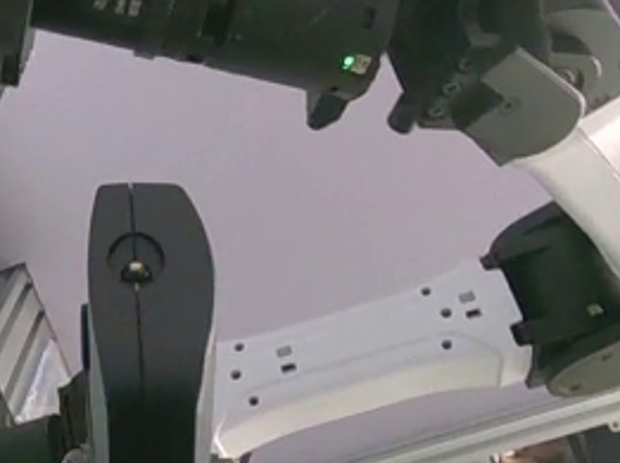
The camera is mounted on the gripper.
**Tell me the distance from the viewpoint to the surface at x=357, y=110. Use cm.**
81.3 cm

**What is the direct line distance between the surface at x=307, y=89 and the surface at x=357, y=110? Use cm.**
52.0 cm

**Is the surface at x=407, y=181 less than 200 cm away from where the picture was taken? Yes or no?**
yes

